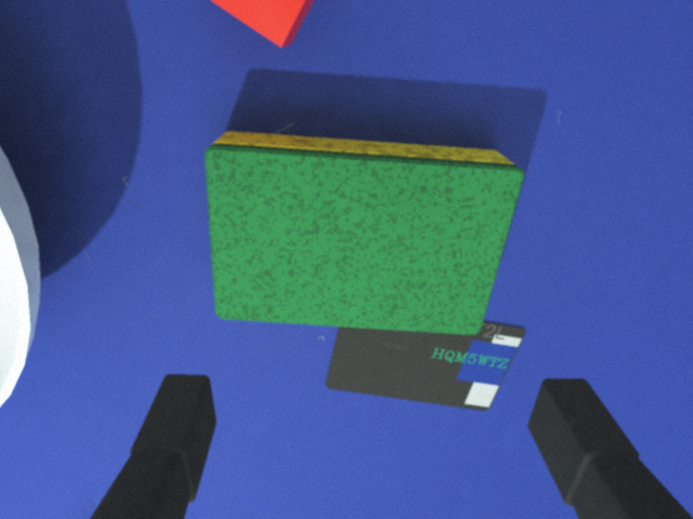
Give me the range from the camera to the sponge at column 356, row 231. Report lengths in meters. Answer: 0.152m, roughly.
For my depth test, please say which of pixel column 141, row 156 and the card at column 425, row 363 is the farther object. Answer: The farther one is the card at column 425, row 363.
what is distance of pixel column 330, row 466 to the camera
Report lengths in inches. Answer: The depth is 9.8in.
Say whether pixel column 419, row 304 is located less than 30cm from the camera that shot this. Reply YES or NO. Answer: YES
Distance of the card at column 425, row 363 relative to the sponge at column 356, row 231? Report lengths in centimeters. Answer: I get 9.3cm.
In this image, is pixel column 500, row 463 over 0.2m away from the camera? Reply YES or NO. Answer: YES
